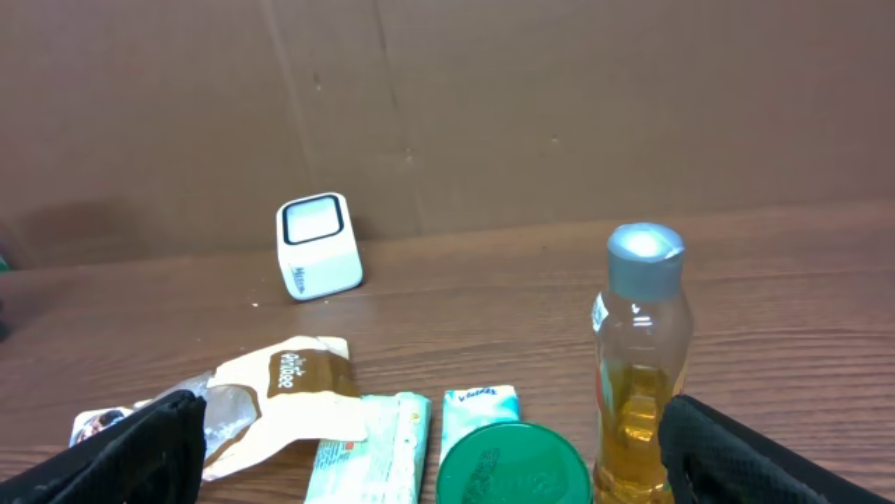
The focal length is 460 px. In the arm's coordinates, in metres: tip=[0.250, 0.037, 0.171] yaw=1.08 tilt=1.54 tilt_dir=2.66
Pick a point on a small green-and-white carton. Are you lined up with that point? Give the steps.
Small green-and-white carton: pixel (481, 406)
Going straight down, the gripper lands: below the image
Gap right in the image ≈ -0.002 m
Gap up in the image ≈ 0.154 m
Image right, in the arm's axes = (cos(yaw), sin(yaw)) = (cos(1.08), sin(1.08)) = (0.471, 0.882)
Image up, in the arm's axes = (-sin(yaw), cos(yaw)) = (-0.882, 0.471)
Move = gap right × image right + gap up × image up = -0.002 × (0.471, 0.882) + 0.154 × (-0.882, 0.471) = (-0.137, 0.071) m
Target = tip + move = (0.250, 0.037) + (-0.137, 0.071) = (0.113, 0.108) m
Distance to move = √((-0.137)² + 0.071²) = 0.154 m
Lined up (within 0.02 m)? 0.154 ≥ 0.02, so no
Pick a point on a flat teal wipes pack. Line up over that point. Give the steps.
Flat teal wipes pack: pixel (367, 448)
Going straight down, the gripper lands: below the image
Gap right in the image ≈ -0.077 m
Gap up in the image ≈ 0.131 m
Image right, in the arm's axes = (cos(yaw), sin(yaw)) = (cos(1.08), sin(1.08)) = (0.471, 0.882)
Image up, in the arm's axes = (-sin(yaw), cos(yaw)) = (-0.882, 0.471)
Move = gap right × image right + gap up × image up = -0.077 × (0.471, 0.882) + 0.131 × (-0.882, 0.471) = (-0.152, -0.006) m
Target = tip + move = (0.250, 0.037) + (-0.152, -0.006) = (0.098, 0.031) m
Distance to move = √((-0.152)² + (-0.006)²) = 0.152 m
Already lined up (within 0.02 m)? 0.152 ≥ 0.02, so no
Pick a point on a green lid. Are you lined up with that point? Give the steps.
Green lid: pixel (509, 462)
Going straight down, the gripper lands: below the image
Gap right in the image ≈ 0.012 m
Gap up in the image ≈ 0.065 m
Image right, in the arm's axes = (cos(yaw), sin(yaw)) = (cos(1.08), sin(1.08)) = (0.471, 0.882)
Image up, in the arm's axes = (-sin(yaw), cos(yaw)) = (-0.882, 0.471)
Move = gap right × image right + gap up × image up = 0.012 × (0.471, 0.882) + 0.065 × (-0.882, 0.471) = (-0.052, 0.041) m
Target = tip + move = (0.250, 0.037) + (-0.052, 0.041) = (0.198, 0.078) m
Distance to move = √((-0.052)² + 0.041²) = 0.066 m
Lined up (within 0.02 m)? 0.066 ≥ 0.02, so no
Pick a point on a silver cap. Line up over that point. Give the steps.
Silver cap: pixel (646, 265)
Going straight down, the gripper lands: below the image
Gap right in the image ≈ 0.080 m
Gap up in the image ≈ 0.097 m
Image right, in the arm's axes = (cos(yaw), sin(yaw)) = (cos(1.08), sin(1.08)) = (0.471, 0.882)
Image up, in the arm's axes = (-sin(yaw), cos(yaw)) = (-0.882, 0.471)
Move = gap right × image right + gap up × image up = 0.080 × (0.471, 0.882) + 0.097 × (-0.882, 0.471) = (-0.048, 0.116) m
Target = tip + move = (0.250, 0.037) + (-0.048, 0.116) = (0.202, 0.153) m
Distance to move = √((-0.048)² + 0.116²) = 0.126 m
Already lined up (within 0.02 m)? 0.126 ≥ 0.02, so no
